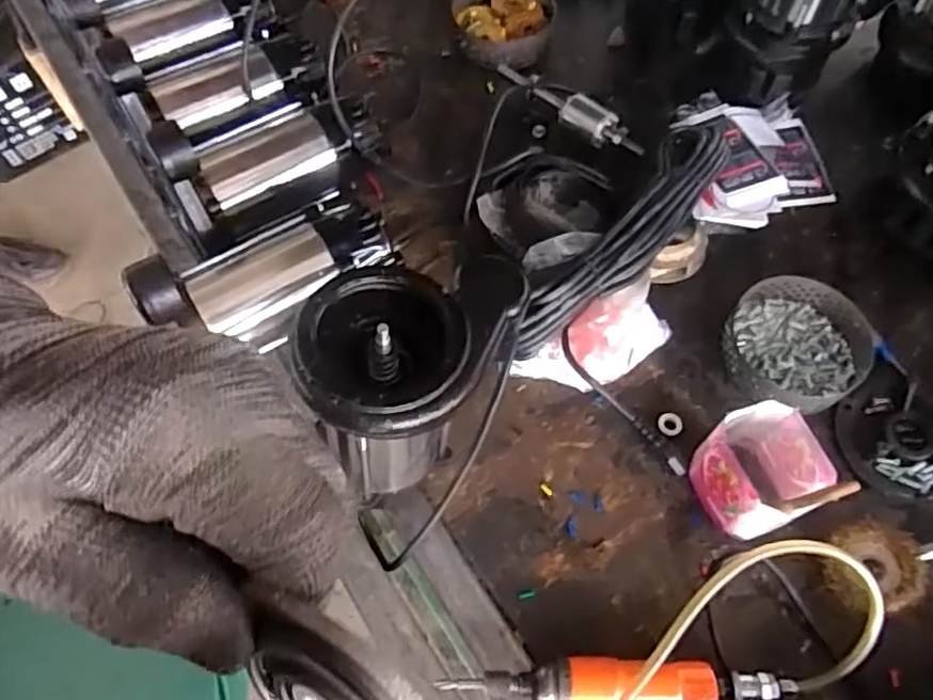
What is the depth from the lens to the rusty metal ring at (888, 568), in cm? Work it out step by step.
Edge pixels: (821, 567), (928, 567)
Real span across the line of sight ≈ 9.2 cm
Span in the image = 928 − 821 = 107 px
Focal length ≈ 700 px
Depth = focal length × real span ÷ span in the image = 700 × 9.2 ÷ 107 = 60.2 cm
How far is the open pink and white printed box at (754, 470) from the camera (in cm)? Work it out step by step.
Edge pixels: (701, 505), (814, 434)
Real span across the line of sight ≈ 11.7 cm
Span in the image = √((814 − 701)² + (505 − 434)²) = 133 px
Depth = focal length × real span ÷ span in the image = 700 × 11.7 ÷ 133 = 61.6 cm
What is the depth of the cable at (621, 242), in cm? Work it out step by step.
Edge pixels: (722, 133), (515, 359)
Real span across the line of sight ≈ 30.7 cm
Span in the image = √((722 − 515)² + (359 − 133)²) = 306 px
Depth = focal length × real span ÷ span in the image = 700 × 30.7 ÷ 306 = 70.2 cm
